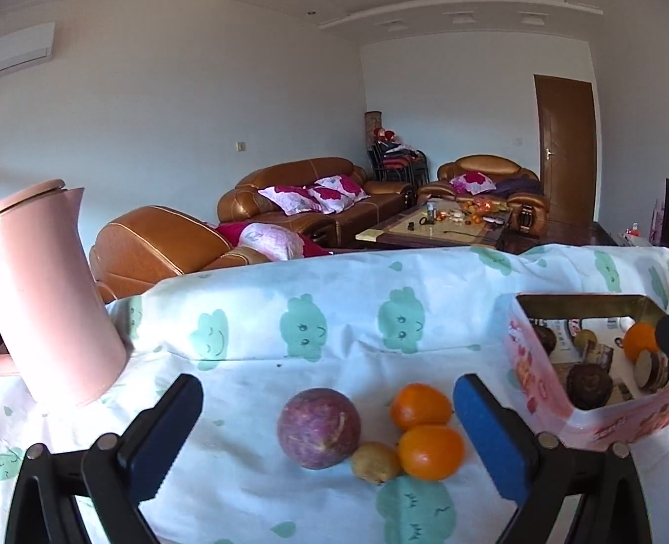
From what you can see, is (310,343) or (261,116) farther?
(261,116)

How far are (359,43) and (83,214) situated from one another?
14.623ft

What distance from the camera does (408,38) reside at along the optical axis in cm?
345.4

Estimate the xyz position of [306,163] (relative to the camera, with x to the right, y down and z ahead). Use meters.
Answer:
(-0.295, -1.168, 3.090)

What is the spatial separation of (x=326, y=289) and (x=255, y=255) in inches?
35.20

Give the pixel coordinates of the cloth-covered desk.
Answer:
(345, 299)

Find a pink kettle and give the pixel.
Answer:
(34,294)

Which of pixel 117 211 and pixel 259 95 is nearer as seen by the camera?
pixel 117 211

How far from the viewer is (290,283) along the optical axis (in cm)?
29.1

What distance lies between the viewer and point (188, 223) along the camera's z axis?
1.116 metres

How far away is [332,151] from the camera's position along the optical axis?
3716 mm

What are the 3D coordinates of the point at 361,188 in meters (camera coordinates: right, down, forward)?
(0.303, -0.925, 3.274)

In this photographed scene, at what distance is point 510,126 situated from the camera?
330.4cm

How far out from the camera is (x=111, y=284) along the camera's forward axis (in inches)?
52.60

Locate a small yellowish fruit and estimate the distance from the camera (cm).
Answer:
(376, 462), 14.2 cm

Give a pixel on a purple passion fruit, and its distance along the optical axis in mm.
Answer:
(319,428), 145 mm

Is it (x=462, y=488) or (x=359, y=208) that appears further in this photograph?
(x=359, y=208)

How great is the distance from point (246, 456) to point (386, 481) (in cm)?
9.3

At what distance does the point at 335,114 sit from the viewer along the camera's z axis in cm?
368.1

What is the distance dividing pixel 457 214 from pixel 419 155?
2403 millimetres

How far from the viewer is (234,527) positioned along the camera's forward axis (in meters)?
0.117
